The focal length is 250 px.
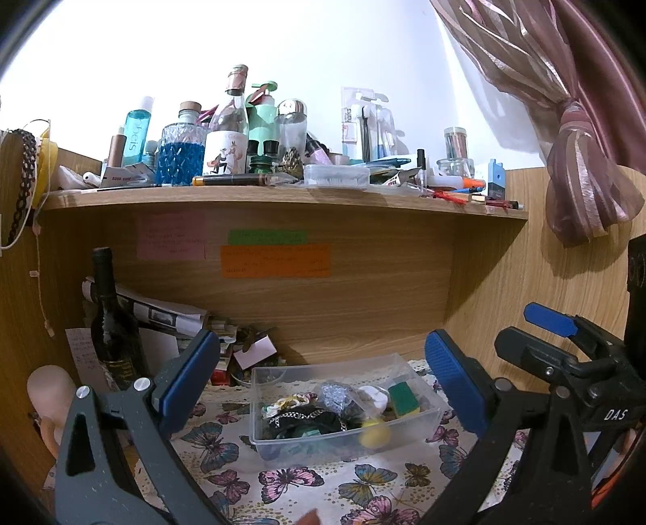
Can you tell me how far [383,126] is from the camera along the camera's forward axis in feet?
1.399

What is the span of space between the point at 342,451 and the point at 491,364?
377 mm

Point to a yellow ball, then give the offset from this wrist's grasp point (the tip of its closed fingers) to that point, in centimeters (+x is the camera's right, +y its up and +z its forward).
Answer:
(376, 433), offset (6.6, -17.9, 11.9)

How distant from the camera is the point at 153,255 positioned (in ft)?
1.291

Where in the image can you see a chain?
[290, 414]

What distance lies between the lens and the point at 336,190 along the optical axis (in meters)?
0.242

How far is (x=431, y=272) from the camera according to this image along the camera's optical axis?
0.554m

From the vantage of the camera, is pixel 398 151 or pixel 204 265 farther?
pixel 398 151

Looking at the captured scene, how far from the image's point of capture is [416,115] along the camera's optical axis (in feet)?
1.628

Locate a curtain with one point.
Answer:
(573,141)

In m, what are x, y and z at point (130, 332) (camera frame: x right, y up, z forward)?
(-0.239, -0.088, 0.230)

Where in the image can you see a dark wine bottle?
[111, 323]

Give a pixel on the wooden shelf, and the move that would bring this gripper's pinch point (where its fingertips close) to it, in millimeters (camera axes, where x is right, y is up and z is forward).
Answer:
(283,196), offset (-38, 97, 101)

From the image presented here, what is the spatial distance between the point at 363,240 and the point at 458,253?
0.250 metres

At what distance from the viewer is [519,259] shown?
361 mm

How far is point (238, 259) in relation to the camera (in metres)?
0.442

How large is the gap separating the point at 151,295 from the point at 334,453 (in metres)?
0.424

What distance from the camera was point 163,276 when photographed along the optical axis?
406mm

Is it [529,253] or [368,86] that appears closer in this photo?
[529,253]

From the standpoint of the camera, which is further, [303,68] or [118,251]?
[303,68]

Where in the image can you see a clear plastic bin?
(420, 422)

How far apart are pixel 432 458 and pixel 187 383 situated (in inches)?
13.78

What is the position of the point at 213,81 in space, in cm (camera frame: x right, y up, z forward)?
(-22.5, 36.9, 37.5)
